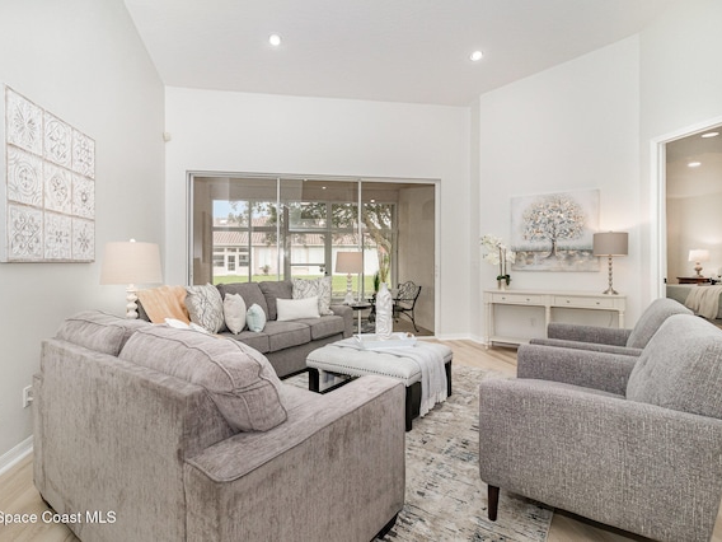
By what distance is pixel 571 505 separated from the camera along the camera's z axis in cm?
141

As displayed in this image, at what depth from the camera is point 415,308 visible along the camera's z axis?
18.9ft

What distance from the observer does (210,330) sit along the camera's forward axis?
336cm

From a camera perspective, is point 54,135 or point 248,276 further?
point 248,276

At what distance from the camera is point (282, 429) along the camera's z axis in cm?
108

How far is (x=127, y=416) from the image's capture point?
3.64ft

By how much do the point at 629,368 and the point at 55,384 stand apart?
2.61 meters

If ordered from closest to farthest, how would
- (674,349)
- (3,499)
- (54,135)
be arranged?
(674,349)
(3,499)
(54,135)

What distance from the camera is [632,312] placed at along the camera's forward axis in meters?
4.31

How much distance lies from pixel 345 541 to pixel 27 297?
2272mm

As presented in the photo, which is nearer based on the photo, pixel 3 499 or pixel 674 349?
pixel 674 349

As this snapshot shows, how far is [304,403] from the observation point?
1.27 metres

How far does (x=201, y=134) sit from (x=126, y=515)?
4821 millimetres

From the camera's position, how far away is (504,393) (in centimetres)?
154

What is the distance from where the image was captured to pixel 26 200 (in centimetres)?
217

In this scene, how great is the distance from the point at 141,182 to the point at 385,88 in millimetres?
3259

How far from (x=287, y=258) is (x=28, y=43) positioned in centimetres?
350

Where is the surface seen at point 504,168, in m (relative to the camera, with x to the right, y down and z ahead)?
(1.92, -1.38, 5.20)

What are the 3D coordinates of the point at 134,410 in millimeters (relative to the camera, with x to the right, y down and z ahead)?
(-659, 403, 1084)

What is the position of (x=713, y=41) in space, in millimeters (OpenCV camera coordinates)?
(3114, -2031, 3468)

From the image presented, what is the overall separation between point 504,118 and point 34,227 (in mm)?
5186

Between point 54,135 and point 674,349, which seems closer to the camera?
point 674,349

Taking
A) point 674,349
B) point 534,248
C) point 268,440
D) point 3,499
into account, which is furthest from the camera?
point 534,248
